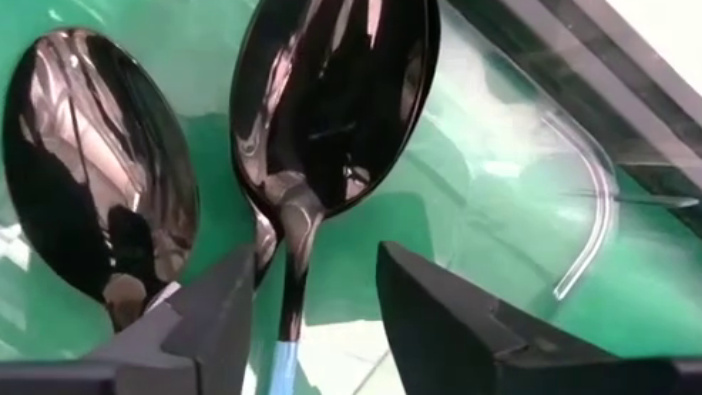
Question: Please report the up or down distance, in the wrist camera image, between the gripper's pointing line and the blue-handled spoon located at <331, 103>. (in mm) Leave out the unit. Positive means up.
Answer: 37

Question: How far away from the viewer does the blue-handled spoon located at <331, 103> sit, in mm? Leave out the unit.
Answer: 101

